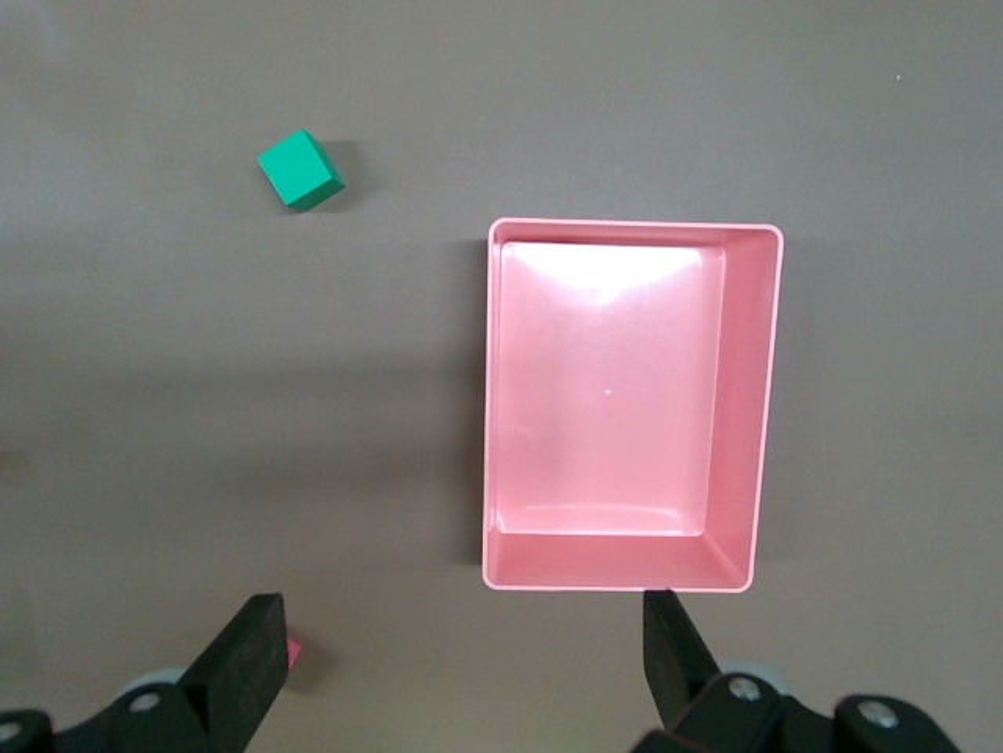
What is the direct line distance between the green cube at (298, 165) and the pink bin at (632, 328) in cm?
34.3 centimetres

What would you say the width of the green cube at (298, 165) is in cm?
5.4 centimetres

